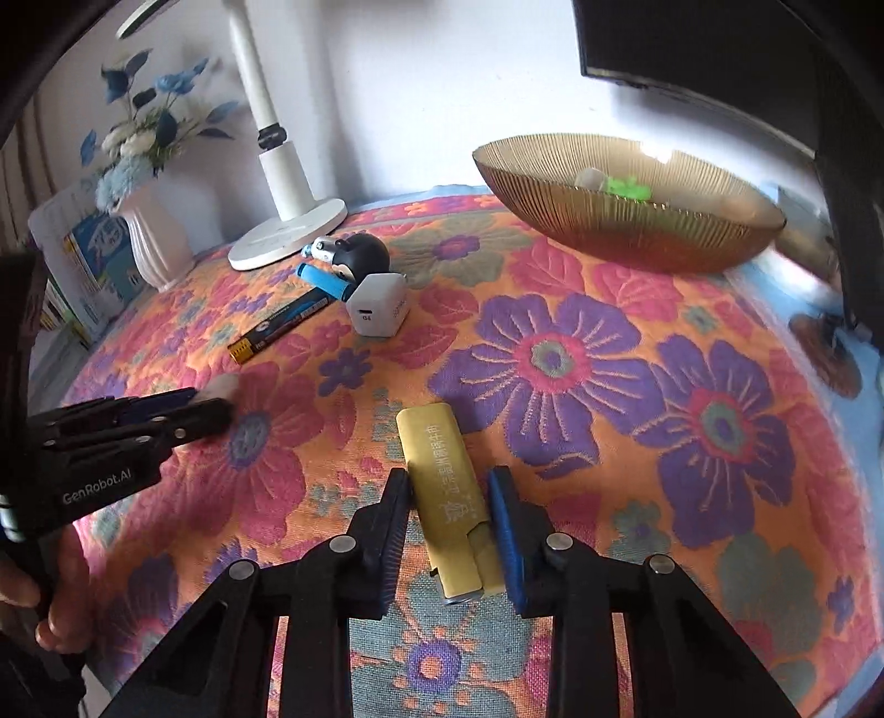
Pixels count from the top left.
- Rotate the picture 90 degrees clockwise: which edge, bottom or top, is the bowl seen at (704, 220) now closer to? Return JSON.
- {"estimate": "bottom"}
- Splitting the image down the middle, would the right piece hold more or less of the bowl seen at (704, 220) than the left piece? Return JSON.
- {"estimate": "more"}
